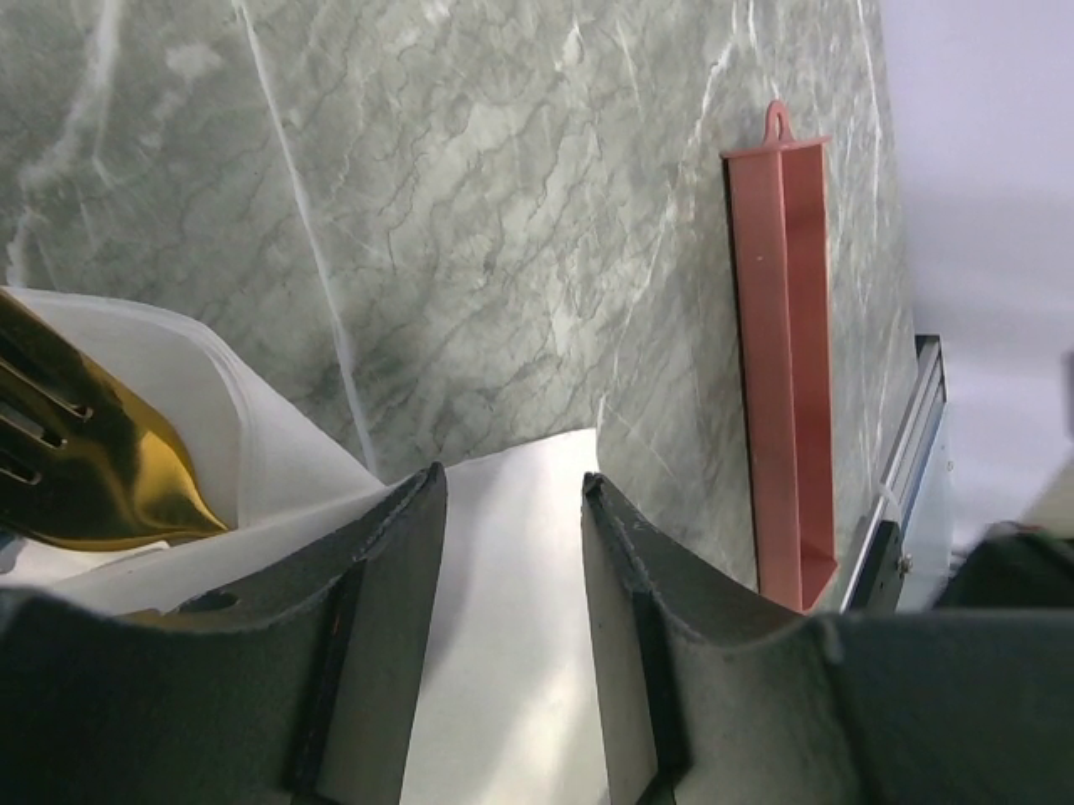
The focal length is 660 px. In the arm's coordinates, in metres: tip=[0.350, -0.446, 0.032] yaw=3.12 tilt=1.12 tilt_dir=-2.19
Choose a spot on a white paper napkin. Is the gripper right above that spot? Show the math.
White paper napkin: pixel (504, 638)
Spot straight below the gripper: (459, 477)
Offset right in the picture ≈ 0.016 m
Offset up in the picture ≈ -0.045 m
Picture right, in the arm's axes = (cos(yaw), sin(yaw)) = (cos(3.12), sin(3.12)) = (-1.000, 0.022)
Picture up, in the arm's axes = (-sin(yaw), cos(yaw)) = (-0.022, -1.000)
Move = offset right · picture right + offset up · picture up = 0.016 · (-1.000, 0.022) + (-0.045) · (-0.022, -1.000) = (-0.015, 0.045) m
Goal = tip + move = (0.350, -0.446) + (-0.015, 0.045) = (0.335, -0.401) m
Distance to move = √((-0.015)² + 0.045²) = 0.047 m
Lined up (within 0.02 m)? 0.047 ≥ 0.02, so no
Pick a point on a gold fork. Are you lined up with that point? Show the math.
Gold fork: pixel (76, 478)
Spot straight below the gripper: (459, 477)
Offset right in the picture ≈ -0.081 m
Offset up in the picture ≈ 0.008 m
Picture right, in the arm's axes = (cos(yaw), sin(yaw)) = (cos(3.12), sin(3.12)) = (-1.000, 0.022)
Picture up, in the arm's axes = (-sin(yaw), cos(yaw)) = (-0.022, -1.000)
Move = offset right · picture right + offset up · picture up = -0.081 · (-1.000, 0.022) + 0.008 · (-0.022, -1.000) = (0.081, -0.010) m
Goal = tip + move = (0.350, -0.446) + (0.081, -0.010) = (0.431, -0.456) m
Distance to move = √(0.081² + (-0.010)²) = 0.082 m
Lined up (within 0.02 m)? 0.082 ≥ 0.02, so no
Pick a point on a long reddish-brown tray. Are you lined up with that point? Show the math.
Long reddish-brown tray: pixel (786, 369)
Spot straight below the gripper: (459, 477)
Offset right in the picture ≈ 0.152 m
Offset up in the picture ≈ 0.029 m
Picture right, in the arm's axes = (cos(yaw), sin(yaw)) = (cos(3.12), sin(3.12)) = (-1.000, 0.022)
Picture up, in the arm's axes = (-sin(yaw), cos(yaw)) = (-0.022, -1.000)
Move = offset right · picture right + offset up · picture up = 0.152 · (-1.000, 0.022) + 0.029 · (-0.022, -1.000) = (-0.153, -0.026) m
Goal = tip + move = (0.350, -0.446) + (-0.153, -0.026) = (0.197, -0.472) m
Distance to move = √((-0.153)² + (-0.026)²) = 0.155 m
Lined up (within 0.02 m)? 0.155 ≥ 0.02, so no
